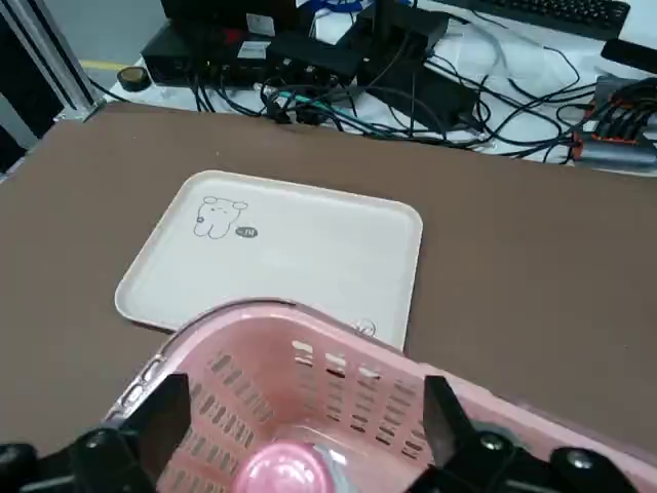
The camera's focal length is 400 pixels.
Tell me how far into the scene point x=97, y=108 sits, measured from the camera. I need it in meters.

0.63 meters

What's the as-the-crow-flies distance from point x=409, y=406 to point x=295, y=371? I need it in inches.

3 inches

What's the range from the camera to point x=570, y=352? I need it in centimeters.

39 centimeters

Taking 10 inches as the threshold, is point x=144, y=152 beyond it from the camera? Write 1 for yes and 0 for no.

1

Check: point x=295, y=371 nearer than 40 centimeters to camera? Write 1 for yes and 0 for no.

1

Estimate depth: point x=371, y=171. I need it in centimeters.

54 centimeters

